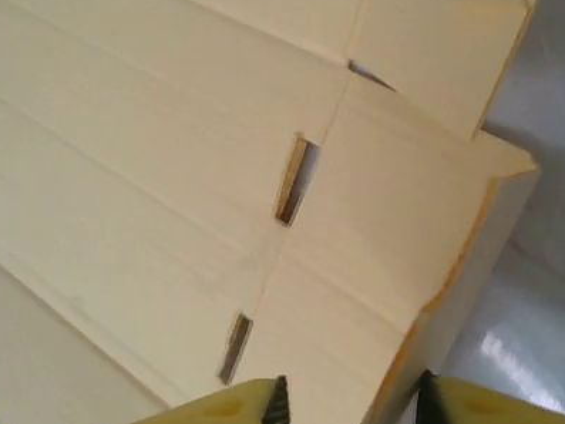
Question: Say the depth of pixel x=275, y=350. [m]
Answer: Roughly 0.144 meters.

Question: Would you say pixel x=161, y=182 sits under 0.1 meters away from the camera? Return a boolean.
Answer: False

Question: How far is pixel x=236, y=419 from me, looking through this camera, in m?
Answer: Roughly 0.076 meters.

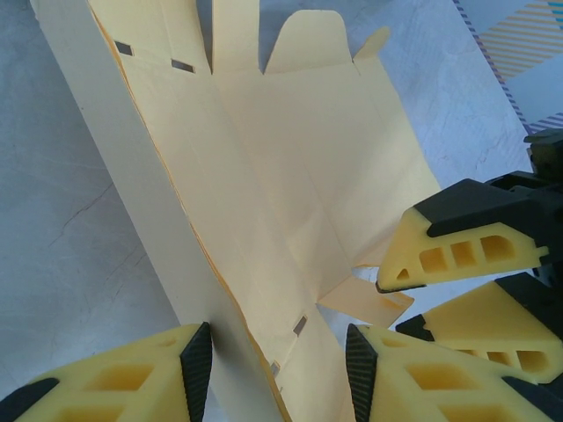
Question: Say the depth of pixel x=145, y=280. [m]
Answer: Roughly 0.152 meters.

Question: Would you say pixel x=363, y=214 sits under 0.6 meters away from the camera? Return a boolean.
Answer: True

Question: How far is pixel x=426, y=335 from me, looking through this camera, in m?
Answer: Roughly 0.156 meters.

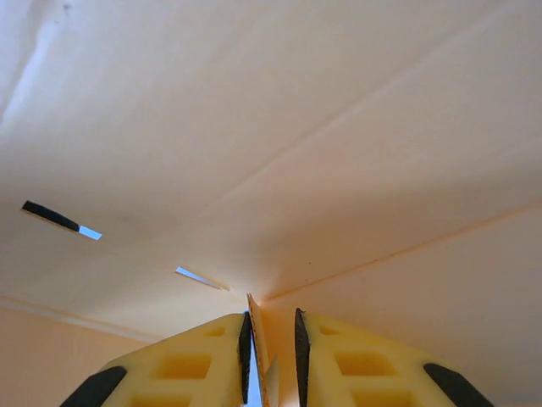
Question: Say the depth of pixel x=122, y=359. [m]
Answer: Roughly 0.065 meters.

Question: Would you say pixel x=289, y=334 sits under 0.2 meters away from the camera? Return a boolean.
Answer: True

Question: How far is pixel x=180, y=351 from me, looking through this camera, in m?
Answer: Roughly 0.069 meters.

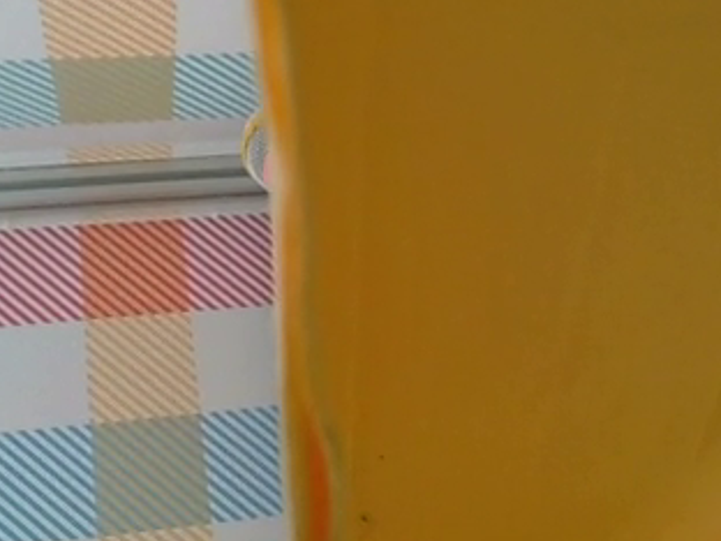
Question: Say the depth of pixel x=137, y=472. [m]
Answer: Roughly 0.694 meters.

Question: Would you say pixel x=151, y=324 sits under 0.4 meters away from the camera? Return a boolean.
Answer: False

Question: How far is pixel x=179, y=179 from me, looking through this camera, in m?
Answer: Roughly 0.769 meters.

